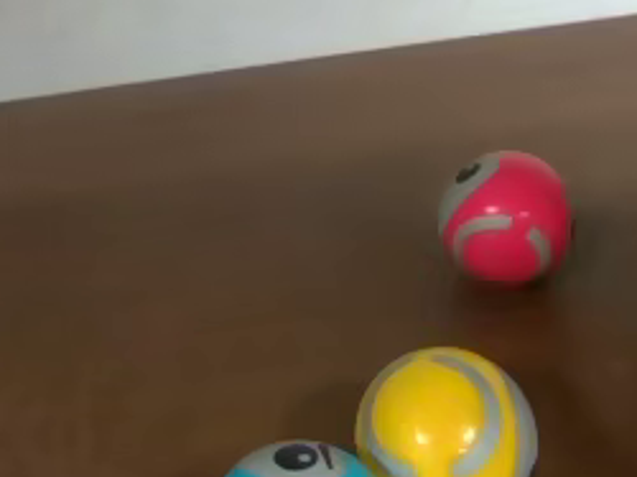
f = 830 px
The width of the red ball at (508,215) is 5.5 centimetres.
The red ball at (508,215) lies at a distance from the yellow ball at (444,414) of about 12.0 centimetres.
The camera is separated from the yellow ball at (444,414) by 25.0 centimetres.
